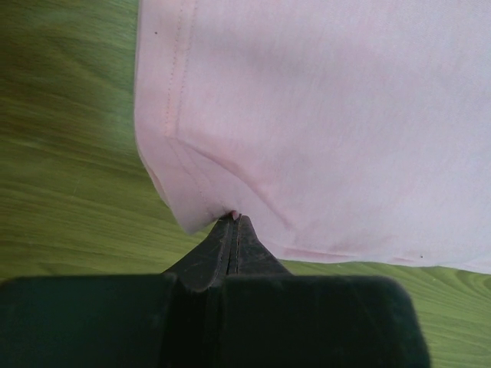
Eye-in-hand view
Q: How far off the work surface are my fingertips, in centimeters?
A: 3.3 cm
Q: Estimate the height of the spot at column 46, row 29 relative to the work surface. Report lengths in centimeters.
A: 0.0 cm
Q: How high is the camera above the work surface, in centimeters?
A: 16.0 cm
